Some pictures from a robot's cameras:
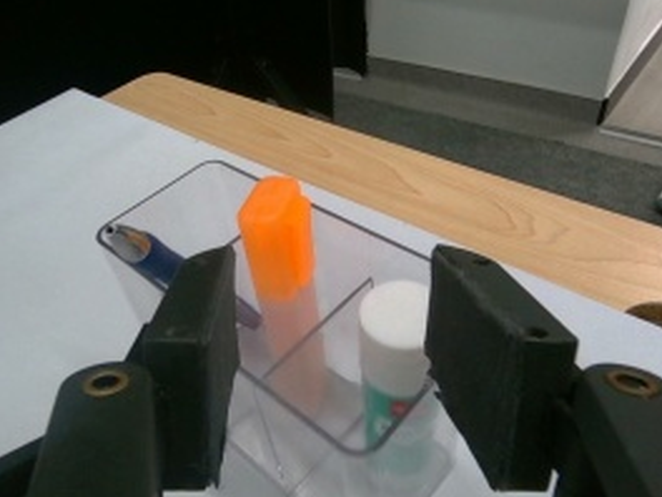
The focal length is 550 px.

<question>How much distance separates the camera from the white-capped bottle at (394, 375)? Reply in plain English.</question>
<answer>14.7cm or so.</answer>
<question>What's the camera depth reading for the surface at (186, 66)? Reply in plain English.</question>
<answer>Close to 133.7cm.</answer>
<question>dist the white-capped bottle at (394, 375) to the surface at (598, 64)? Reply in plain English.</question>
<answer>154.9cm or so.</answer>
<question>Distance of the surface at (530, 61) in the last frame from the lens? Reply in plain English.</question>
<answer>Roughly 155.7cm.</answer>
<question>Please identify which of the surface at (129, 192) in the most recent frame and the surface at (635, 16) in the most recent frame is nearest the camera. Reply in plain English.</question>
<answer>It's the surface at (129, 192) in the most recent frame.</answer>
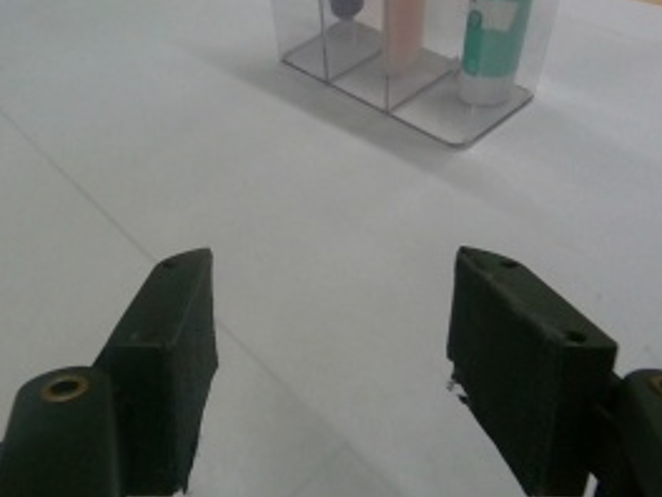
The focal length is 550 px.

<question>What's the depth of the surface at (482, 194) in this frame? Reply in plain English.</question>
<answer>Looks like 22.4cm.</answer>
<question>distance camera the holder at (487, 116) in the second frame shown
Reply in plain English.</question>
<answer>It's roughly 23.9cm from the lens.</answer>
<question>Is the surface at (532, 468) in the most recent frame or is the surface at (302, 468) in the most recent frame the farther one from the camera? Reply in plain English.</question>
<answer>The surface at (302, 468) in the most recent frame is farther.</answer>
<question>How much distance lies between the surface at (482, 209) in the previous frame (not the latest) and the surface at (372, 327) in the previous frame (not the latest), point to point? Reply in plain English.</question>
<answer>Looks like 25.2cm.</answer>
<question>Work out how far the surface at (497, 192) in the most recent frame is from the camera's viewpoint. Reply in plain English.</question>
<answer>Looks like 22.5cm.</answer>
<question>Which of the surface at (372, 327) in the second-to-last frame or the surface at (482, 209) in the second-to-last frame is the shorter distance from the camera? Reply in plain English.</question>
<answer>The surface at (372, 327) in the second-to-last frame is nearer.</answer>
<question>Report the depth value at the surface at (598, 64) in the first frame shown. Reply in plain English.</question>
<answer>Approximately 145.5cm.</answer>
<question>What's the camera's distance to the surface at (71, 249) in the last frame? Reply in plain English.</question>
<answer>Looks like 21.7cm.</answer>
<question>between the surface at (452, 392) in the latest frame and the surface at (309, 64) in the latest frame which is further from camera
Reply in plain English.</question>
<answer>That would be the surface at (309, 64) in the latest frame.</answer>
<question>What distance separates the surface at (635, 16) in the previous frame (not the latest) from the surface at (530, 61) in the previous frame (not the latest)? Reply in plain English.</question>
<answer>I'd say 25.4cm.</answer>
